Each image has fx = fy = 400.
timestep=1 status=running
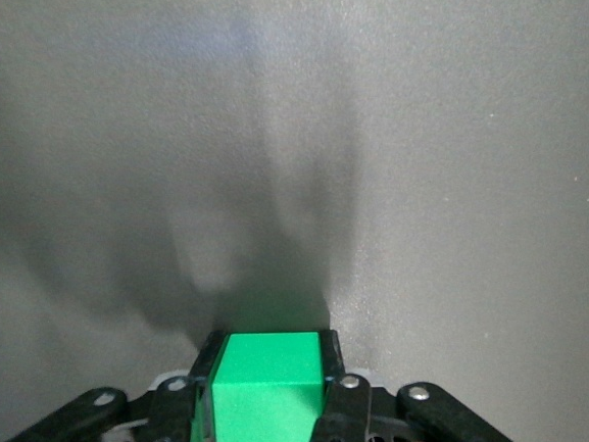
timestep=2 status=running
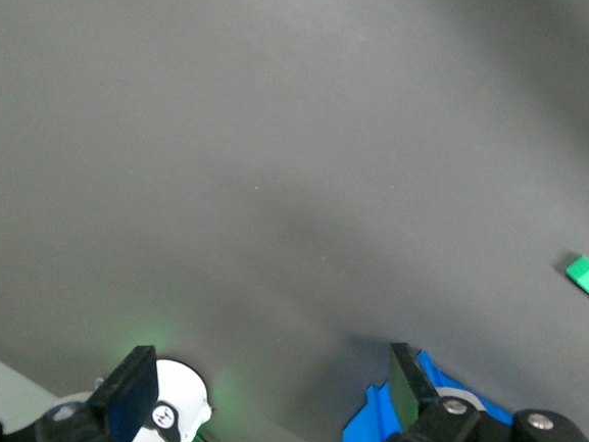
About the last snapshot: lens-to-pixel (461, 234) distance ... 62 cm
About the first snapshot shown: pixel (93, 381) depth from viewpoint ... 16 cm
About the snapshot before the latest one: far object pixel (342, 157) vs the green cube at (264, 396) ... pixel (342, 157)
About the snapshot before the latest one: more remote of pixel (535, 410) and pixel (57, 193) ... pixel (535, 410)
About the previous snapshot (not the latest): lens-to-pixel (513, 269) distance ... 16 cm
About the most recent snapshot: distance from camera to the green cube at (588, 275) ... 60 cm
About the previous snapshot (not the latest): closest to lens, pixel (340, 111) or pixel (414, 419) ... pixel (414, 419)
